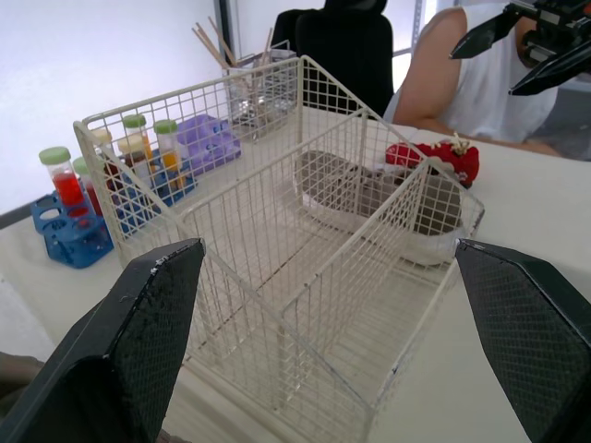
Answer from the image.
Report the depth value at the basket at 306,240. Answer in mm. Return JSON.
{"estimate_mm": 473}
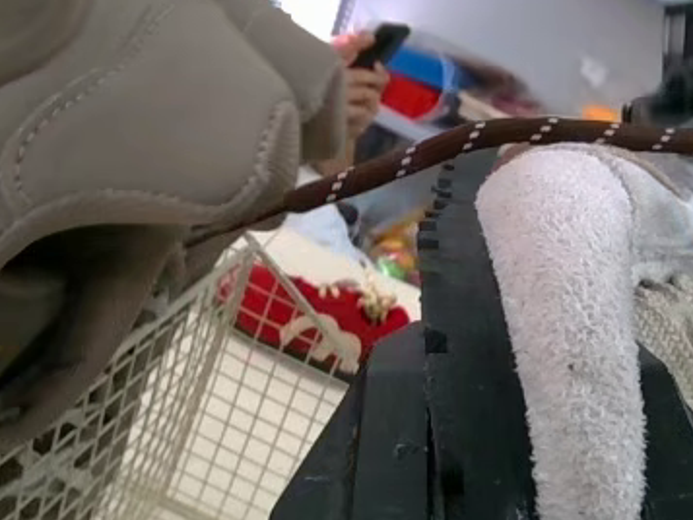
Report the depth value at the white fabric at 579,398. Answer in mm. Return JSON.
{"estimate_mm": 61}
